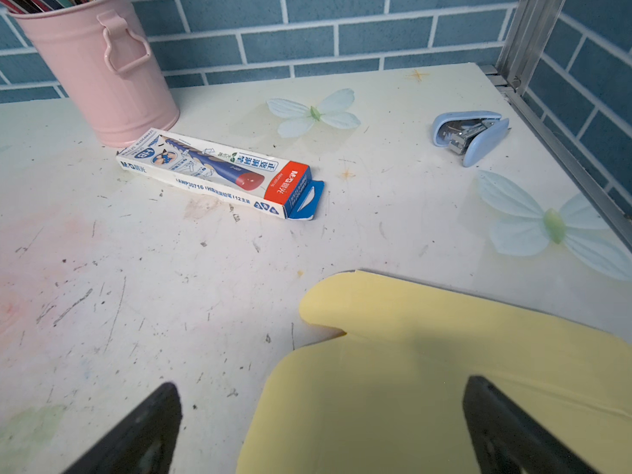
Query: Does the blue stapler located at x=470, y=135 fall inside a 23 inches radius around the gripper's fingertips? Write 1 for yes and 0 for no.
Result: 1
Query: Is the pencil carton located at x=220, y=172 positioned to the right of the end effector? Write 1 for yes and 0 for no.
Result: 0
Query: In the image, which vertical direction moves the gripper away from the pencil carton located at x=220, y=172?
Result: down
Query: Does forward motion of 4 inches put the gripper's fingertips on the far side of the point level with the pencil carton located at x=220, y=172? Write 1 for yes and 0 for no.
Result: 0
